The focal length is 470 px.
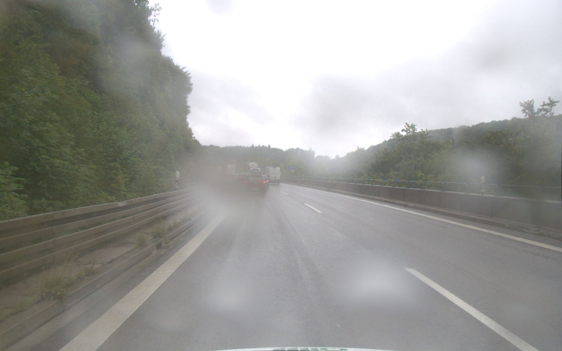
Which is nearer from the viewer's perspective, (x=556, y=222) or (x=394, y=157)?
(x=556, y=222)

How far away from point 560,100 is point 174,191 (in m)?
26.9

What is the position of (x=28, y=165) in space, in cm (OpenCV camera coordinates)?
(-462, -12, 851)

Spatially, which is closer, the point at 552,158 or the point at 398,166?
the point at 552,158

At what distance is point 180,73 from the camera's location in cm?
7244

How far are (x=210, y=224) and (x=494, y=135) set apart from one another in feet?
95.5

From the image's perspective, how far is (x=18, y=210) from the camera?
6356mm

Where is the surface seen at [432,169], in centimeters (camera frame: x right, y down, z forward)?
(1215, -23, 3904)

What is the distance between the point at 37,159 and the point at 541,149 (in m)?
32.1

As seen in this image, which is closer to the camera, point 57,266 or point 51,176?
point 57,266

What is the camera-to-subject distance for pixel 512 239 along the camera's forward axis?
11727 mm

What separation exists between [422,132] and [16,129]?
46.6 metres

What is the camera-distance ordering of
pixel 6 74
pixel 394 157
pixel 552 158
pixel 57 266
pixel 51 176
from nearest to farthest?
pixel 57 266 → pixel 51 176 → pixel 6 74 → pixel 552 158 → pixel 394 157

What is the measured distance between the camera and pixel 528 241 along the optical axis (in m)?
11.5

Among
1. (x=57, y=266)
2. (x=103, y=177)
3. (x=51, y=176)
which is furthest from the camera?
(x=103, y=177)

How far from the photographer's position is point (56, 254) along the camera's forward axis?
256 inches

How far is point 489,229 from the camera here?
13.9m

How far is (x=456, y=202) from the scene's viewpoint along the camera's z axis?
19.7 meters

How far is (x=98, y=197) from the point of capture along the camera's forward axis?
35.8ft

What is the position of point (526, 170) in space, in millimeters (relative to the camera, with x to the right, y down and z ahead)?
(16027, -110, 31446)

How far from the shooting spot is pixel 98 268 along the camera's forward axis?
683 centimetres

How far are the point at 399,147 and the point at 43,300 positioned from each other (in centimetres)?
5036

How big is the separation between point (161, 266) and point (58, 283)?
103 inches
